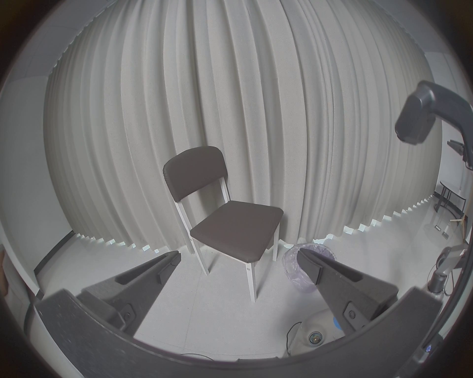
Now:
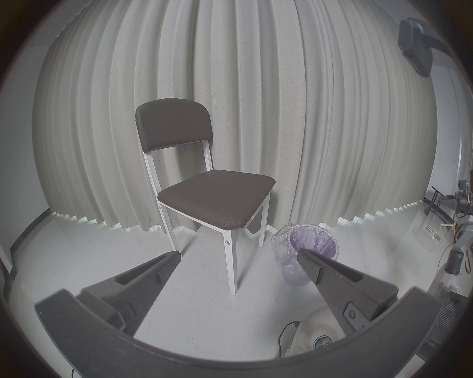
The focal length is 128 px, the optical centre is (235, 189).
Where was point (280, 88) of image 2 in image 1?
[283, 123]
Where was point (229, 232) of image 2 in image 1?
[249, 263]
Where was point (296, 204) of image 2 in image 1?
[304, 221]
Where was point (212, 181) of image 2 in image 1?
[230, 215]
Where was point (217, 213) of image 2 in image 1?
[240, 251]
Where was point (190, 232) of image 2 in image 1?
[213, 251]
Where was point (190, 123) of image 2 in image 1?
[207, 168]
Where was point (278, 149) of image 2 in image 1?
[285, 178]
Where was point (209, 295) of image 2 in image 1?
[234, 303]
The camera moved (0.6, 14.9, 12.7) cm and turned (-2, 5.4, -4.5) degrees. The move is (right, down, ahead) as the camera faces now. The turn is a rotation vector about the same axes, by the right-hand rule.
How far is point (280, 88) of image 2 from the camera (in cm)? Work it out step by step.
In image 1: (283, 123)
Lens distortion: too large to triangulate
Depth ≈ 54.0 cm
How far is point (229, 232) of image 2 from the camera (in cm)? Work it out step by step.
In image 1: (249, 263)
Lens distortion: too large to triangulate
Depth ≈ 30.7 cm
